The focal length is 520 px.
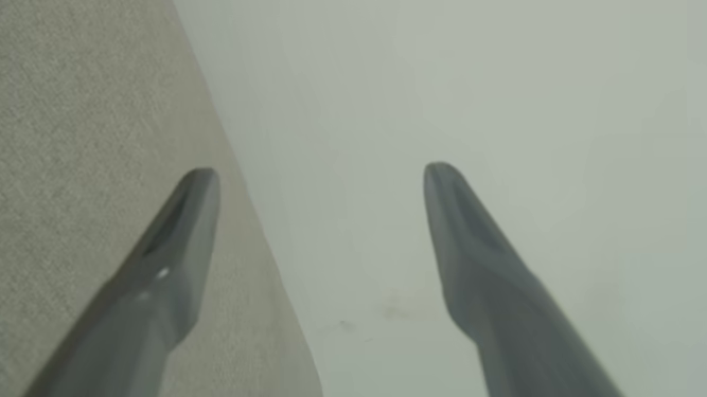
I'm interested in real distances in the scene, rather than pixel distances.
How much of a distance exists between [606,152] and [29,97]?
746 mm

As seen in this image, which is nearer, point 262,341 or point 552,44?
point 262,341

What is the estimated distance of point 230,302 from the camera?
0.407 m

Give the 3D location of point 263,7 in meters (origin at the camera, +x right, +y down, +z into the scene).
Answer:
(-0.108, -0.228, 0.593)

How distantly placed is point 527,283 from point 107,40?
27.5 cm

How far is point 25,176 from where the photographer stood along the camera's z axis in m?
0.204

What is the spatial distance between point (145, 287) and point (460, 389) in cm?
117.2

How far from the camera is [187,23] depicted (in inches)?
23.68

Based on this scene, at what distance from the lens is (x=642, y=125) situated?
72.9 centimetres

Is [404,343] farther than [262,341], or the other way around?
[404,343]

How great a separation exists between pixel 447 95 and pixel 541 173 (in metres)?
0.205

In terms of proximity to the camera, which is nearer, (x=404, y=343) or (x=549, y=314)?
(x=549, y=314)

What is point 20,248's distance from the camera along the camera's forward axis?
20.0 cm

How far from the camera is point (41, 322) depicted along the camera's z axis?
20.7cm

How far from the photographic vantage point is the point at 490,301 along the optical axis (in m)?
0.077

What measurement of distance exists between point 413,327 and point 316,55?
0.583 metres

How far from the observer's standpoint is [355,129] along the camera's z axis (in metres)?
0.713

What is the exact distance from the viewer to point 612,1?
0.608m

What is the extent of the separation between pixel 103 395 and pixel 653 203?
0.915 metres

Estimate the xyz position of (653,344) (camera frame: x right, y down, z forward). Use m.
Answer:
(0.597, 0.290, 1.061)

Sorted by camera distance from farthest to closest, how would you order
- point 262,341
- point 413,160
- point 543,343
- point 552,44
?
point 413,160 > point 552,44 > point 262,341 > point 543,343

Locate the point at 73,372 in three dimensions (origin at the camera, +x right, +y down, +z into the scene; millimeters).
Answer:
(-35, 22, 67)

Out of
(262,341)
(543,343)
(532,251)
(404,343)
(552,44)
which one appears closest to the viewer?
(543,343)
